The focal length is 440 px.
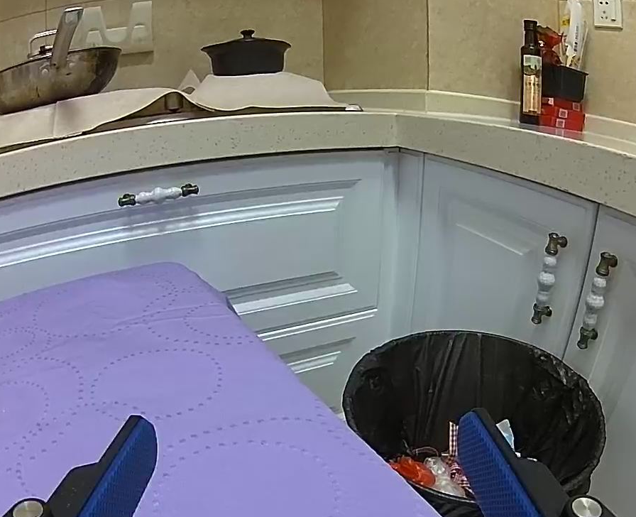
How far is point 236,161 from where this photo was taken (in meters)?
0.646

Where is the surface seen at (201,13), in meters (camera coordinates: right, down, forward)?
(-0.310, -0.683, 1.035)

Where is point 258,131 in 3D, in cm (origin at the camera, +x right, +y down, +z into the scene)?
(-8.9, -19.3, 63.3)

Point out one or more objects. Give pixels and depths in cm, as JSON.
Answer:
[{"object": "bin", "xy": [478, 368], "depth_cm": 50.4}, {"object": "purple cloth", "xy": [30, 397], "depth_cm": 28.0}]

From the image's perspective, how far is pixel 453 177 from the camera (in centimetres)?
64.9

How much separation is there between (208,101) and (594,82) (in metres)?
0.906

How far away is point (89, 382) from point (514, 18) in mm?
1086

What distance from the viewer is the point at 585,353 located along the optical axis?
1.494ft

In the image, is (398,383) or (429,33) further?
(429,33)

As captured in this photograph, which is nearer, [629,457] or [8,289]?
[629,457]

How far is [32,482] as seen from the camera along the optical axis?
202 millimetres

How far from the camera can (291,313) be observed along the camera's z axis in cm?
78.8

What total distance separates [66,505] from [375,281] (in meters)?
0.794

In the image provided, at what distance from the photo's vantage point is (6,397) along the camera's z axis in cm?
27.7

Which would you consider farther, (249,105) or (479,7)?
(479,7)

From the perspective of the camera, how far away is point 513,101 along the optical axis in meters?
0.907

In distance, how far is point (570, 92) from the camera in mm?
848

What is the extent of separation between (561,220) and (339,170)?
378 millimetres
